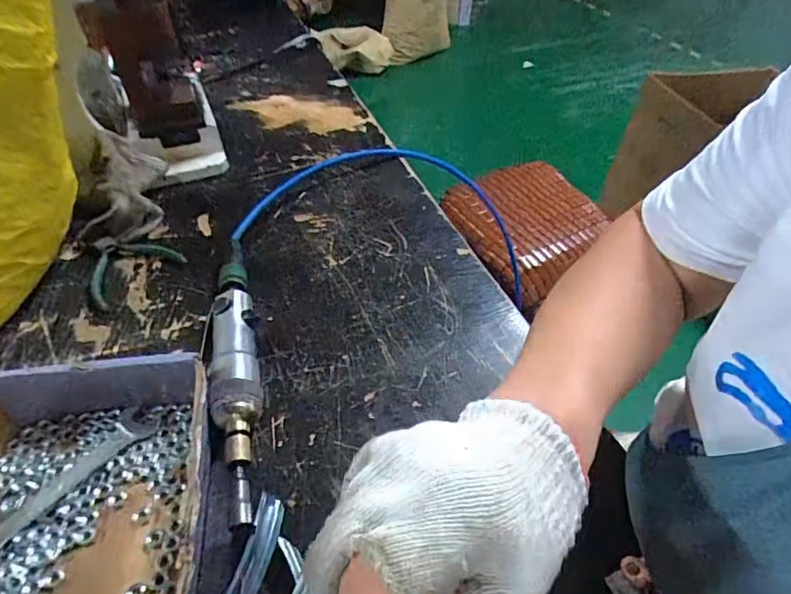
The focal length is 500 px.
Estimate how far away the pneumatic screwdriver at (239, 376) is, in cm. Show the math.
Edges: (236, 259), (236, 528)
Real size across the line of sight ~ 23.6 cm
Apparent size = 528 - 259 = 269 px
Distance from the camera = focal length * real size / apparent size = 500 * 23.6 / 269 = 43.9 cm
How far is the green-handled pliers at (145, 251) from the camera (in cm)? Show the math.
Edges: (95, 306), (182, 253)
Real size across the line of sight ~ 11.3 cm
Apparent size = sqrt((182 - 95)**2 + (306 - 253)**2) = 102 px
Distance from the camera = focal length * real size / apparent size = 500 * 11.3 / 102 = 55.4 cm
